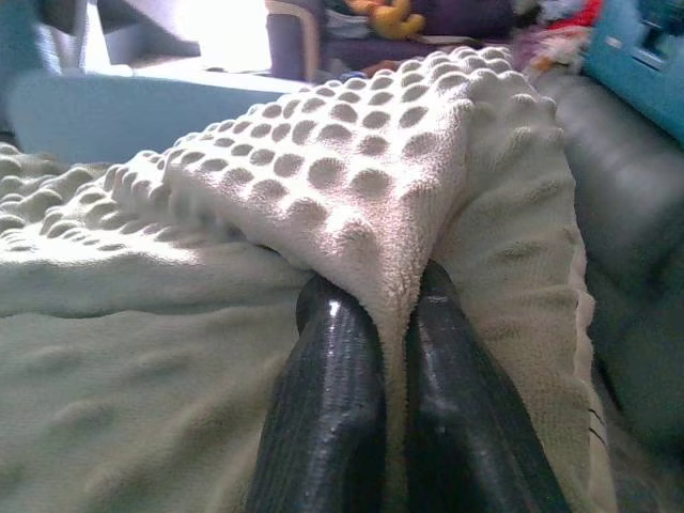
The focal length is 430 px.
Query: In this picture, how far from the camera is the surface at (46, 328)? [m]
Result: Depth: 0.10 meters.
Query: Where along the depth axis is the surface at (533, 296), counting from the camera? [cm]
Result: 10 centimeters or so.
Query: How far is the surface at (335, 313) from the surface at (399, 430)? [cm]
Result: Close to 2 centimeters.
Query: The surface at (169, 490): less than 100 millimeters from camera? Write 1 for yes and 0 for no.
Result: 1
